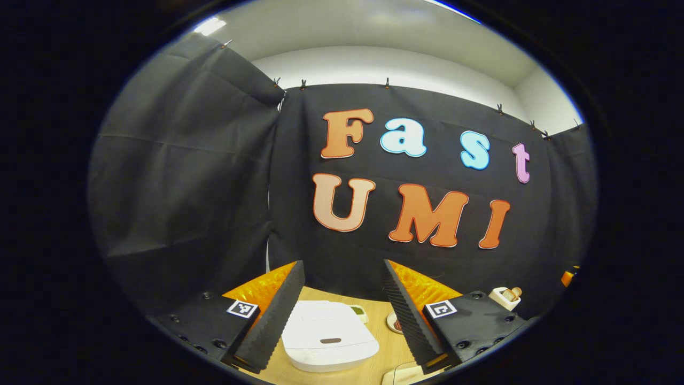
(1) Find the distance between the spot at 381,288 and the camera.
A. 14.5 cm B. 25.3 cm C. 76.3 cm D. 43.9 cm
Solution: C. 76.3 cm
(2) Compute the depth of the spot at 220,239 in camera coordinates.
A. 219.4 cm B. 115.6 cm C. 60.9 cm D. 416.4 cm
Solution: C. 60.9 cm
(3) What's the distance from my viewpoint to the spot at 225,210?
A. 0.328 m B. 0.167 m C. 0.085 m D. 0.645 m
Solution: D. 0.645 m
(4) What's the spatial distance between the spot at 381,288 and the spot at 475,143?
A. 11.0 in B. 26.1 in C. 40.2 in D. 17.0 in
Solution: C. 40.2 in
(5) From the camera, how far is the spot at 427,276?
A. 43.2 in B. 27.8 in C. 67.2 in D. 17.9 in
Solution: B. 27.8 in
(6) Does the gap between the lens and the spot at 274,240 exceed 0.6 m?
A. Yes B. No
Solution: A. Yes
